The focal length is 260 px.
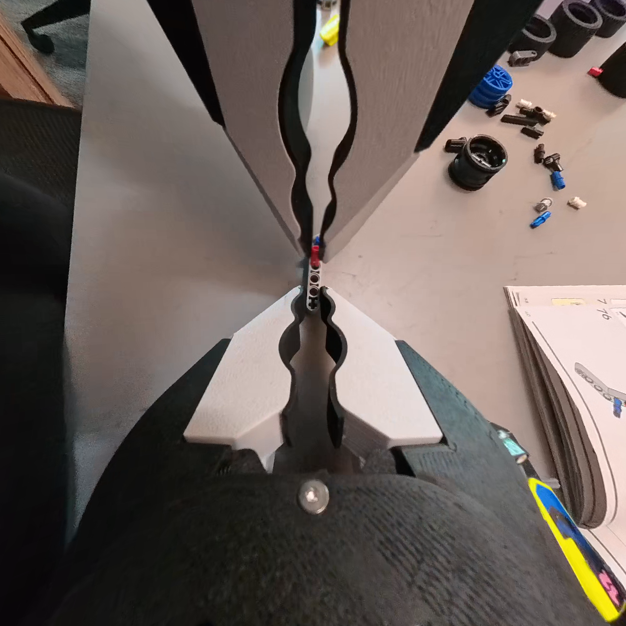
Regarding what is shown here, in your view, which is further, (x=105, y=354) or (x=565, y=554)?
(x=105, y=354)

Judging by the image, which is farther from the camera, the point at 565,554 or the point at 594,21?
the point at 594,21

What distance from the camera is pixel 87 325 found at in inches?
5.30

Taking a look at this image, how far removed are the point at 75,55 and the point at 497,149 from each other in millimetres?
1673

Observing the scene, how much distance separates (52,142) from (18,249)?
12.8 centimetres

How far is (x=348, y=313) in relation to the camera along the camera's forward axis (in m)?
0.109

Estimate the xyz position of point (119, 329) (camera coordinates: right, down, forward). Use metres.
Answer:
(-0.101, 0.008, 0.136)

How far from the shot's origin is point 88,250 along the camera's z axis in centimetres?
14.5

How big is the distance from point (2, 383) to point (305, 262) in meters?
0.144

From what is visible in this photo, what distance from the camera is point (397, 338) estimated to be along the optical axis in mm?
156

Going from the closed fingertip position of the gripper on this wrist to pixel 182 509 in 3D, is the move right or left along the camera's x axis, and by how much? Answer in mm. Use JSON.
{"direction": "left", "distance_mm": 24}

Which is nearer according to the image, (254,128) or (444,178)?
(254,128)

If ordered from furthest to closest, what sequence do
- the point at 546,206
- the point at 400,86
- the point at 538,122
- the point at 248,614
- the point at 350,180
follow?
the point at 538,122
the point at 546,206
the point at 350,180
the point at 400,86
the point at 248,614

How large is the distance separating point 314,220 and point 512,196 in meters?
0.156

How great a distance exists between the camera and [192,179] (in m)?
0.166

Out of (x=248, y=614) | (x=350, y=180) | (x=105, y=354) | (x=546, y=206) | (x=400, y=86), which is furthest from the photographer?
(x=546, y=206)

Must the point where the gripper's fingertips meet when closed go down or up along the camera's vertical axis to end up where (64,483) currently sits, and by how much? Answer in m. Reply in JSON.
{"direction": "down", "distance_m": 0.088}

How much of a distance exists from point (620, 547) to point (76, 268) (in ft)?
1.030

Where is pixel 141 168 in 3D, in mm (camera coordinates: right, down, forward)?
(-107, -90, 163)

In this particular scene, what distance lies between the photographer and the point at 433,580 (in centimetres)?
4.0

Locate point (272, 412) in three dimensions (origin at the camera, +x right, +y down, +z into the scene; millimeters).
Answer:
(-11, 26, 69)

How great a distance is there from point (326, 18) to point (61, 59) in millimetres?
1509

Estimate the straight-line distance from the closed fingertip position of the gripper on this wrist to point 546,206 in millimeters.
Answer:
189

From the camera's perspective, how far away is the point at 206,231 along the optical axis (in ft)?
0.518

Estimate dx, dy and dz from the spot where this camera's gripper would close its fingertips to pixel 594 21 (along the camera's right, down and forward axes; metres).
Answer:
(0.262, -0.256, 0.091)

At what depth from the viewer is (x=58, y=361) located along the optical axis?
0.126 metres

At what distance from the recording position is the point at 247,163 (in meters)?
0.090
